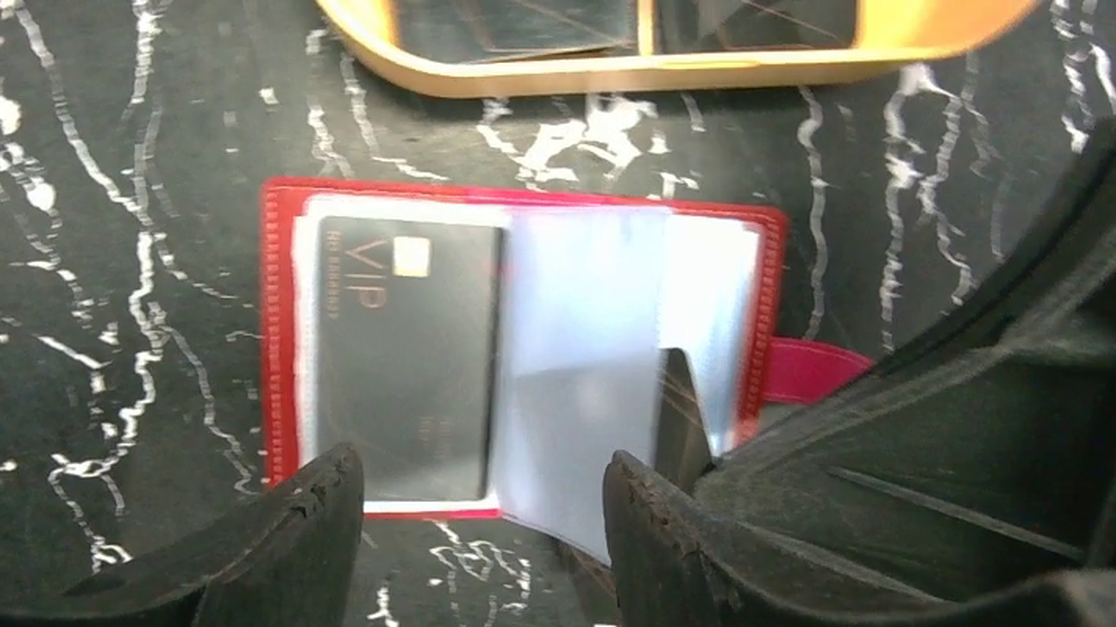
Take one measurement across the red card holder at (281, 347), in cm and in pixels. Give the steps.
Real size ≈ 16.8 cm
Edges: (262, 355), (783, 389)
Apparent size = √((783 − 262)² + (389 − 355)²) = 522 px
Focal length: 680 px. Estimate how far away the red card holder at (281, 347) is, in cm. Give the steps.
Depth = focal length × real size / apparent size = 680 × 16.8 / 522 = 21.9 cm
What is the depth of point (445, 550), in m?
0.228
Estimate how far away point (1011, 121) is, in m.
0.218
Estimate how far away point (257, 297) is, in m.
0.201
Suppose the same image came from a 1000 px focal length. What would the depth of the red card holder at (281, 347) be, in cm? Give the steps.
Depth = focal length × real size / apparent size = 1000 × 16.8 / 522 = 32.2 cm
